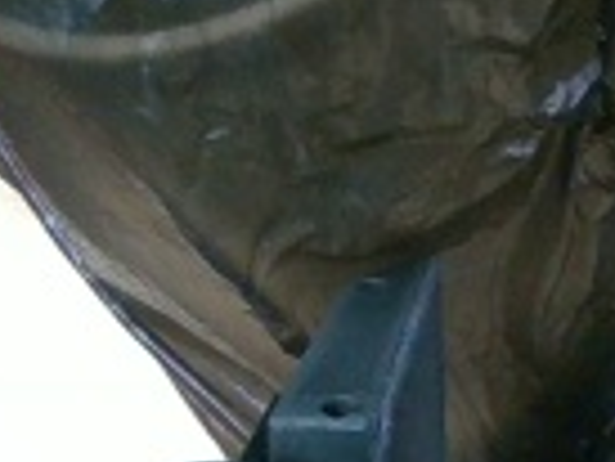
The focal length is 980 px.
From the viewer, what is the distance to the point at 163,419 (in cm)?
22.9

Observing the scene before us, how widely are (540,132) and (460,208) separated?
0.017 metres

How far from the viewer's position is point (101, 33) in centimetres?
8.1

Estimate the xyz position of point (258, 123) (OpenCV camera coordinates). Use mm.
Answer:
(-4, -10, 92)

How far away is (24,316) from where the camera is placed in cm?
25.6

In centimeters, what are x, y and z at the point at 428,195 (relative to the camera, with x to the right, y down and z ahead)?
(1.1, -0.3, 8.6)

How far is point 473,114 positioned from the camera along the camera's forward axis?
0.094 meters

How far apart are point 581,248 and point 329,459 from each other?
3.4 centimetres

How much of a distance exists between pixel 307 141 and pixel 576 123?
1.24 inches

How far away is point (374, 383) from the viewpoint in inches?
2.97

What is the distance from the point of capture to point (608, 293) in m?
0.092

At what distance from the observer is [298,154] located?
85mm

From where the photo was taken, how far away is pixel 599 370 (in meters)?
0.098

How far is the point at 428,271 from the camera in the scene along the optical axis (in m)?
0.090

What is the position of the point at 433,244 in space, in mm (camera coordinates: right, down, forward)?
(12, 1, 90)

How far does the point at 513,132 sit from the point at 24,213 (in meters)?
0.199
